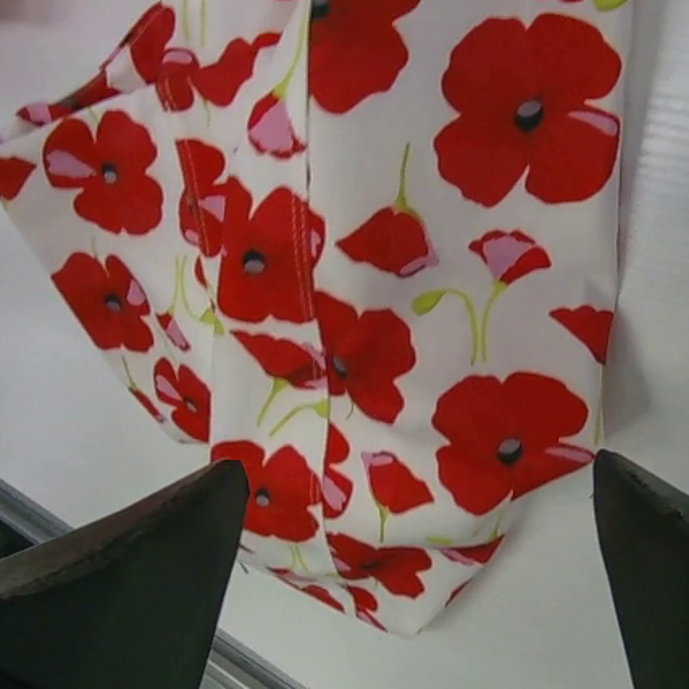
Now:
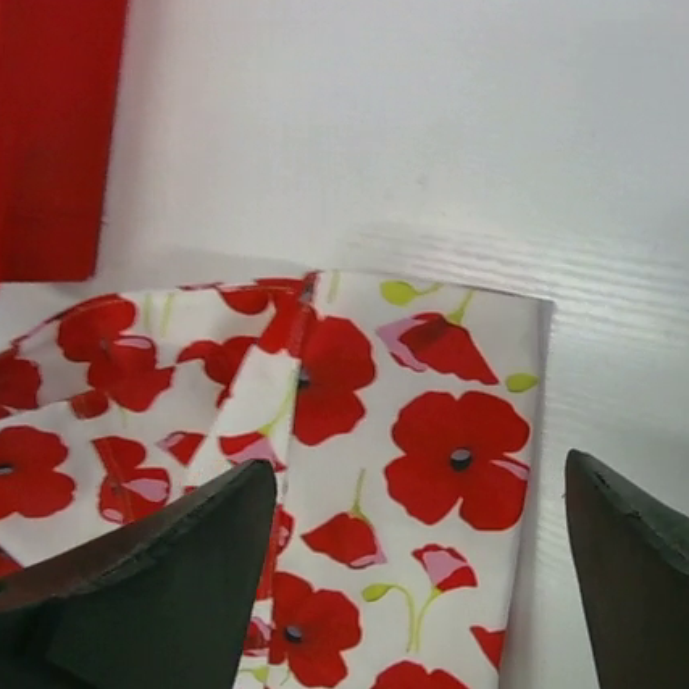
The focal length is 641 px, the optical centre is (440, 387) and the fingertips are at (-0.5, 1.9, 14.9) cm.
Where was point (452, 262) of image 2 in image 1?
out of view
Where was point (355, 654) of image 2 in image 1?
[411, 379]
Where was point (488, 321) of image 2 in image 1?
out of view
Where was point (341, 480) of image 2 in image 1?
[380, 160]
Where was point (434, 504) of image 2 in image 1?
[496, 180]
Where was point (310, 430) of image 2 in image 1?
[335, 89]
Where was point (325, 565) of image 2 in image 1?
[368, 279]
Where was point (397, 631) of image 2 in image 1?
[458, 343]
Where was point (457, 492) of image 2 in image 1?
[524, 161]
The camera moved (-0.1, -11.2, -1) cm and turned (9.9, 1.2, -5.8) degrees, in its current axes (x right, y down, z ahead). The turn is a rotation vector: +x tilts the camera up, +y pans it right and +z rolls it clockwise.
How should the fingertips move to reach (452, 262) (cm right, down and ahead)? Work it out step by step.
In image 1: out of view, so can't triangulate
Estimated depth: about 27.0 cm
Right of the camera = (x - centre x) * depth / focal length = (452 - 440) * 27.0 / 641 = 0.5 cm
Down from the camera = (y - centre y) * depth / focal length = (262 - 387) * 27.0 / 641 = -5.3 cm
From the fingertips = (right, down, depth) - fingertips = (0.5, -5.3, 27.0) - (-0.5, 1.9, 14.9) = (1.0, -7.2, 12.1) cm
Between the fingers? no
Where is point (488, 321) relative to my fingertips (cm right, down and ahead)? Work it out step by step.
In image 1: out of view, so can't triangulate
Estimated depth: about 24.7 cm
Right of the camera = (x - centre x) * depth / focal length = (488 - 440) * 24.7 / 641 = 1.8 cm
Down from the camera = (y - centre y) * depth / focal length = (321 - 387) * 24.7 / 641 = -2.5 cm
From the fingertips = (right, down, depth) - fingertips = (1.8, -2.5, 24.7) - (-0.5, 1.9, 14.9) = (2.3, -4.4, 9.8) cm
Between the fingers? no
